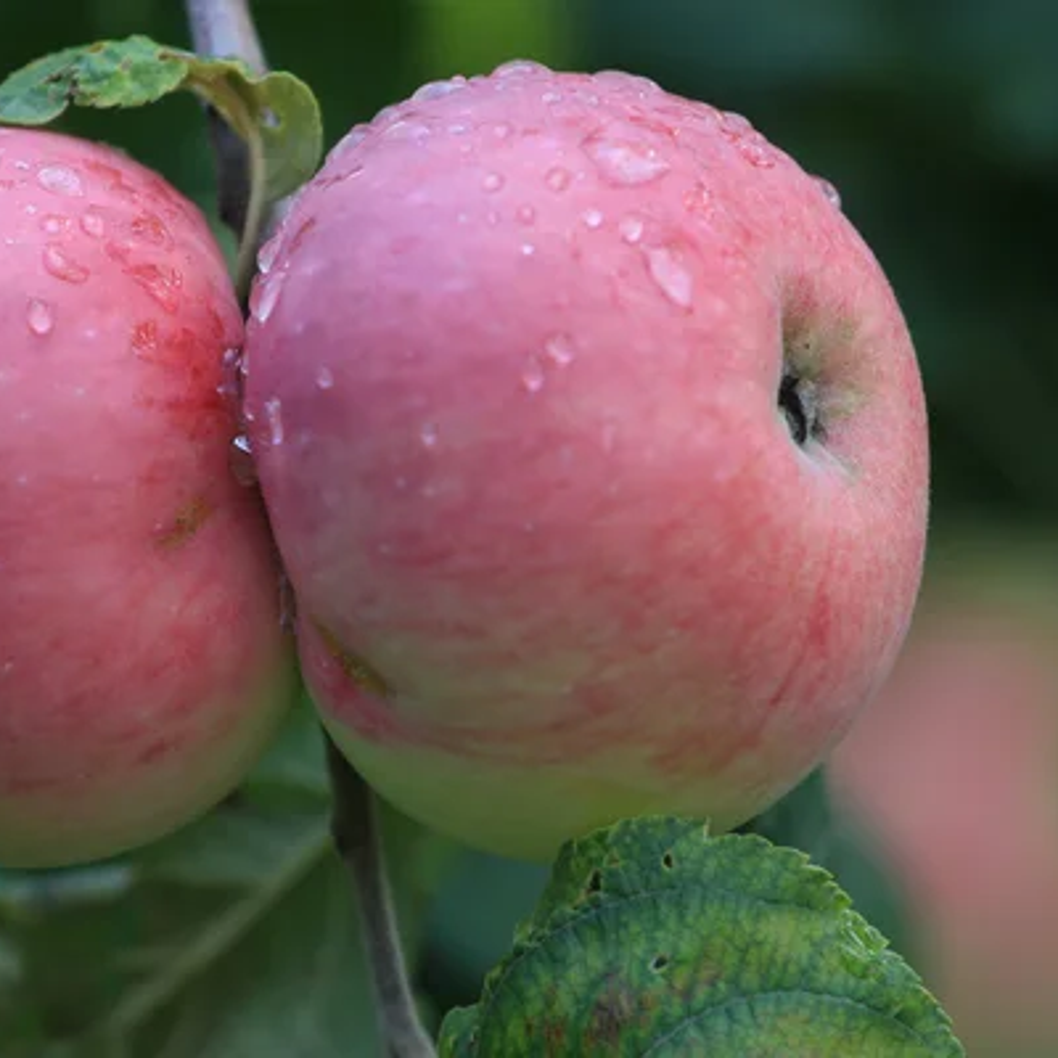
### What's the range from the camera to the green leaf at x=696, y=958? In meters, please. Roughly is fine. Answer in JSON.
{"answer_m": 0.32}

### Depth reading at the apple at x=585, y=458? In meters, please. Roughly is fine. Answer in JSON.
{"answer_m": 0.31}

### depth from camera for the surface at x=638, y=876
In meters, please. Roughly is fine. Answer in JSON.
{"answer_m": 0.32}

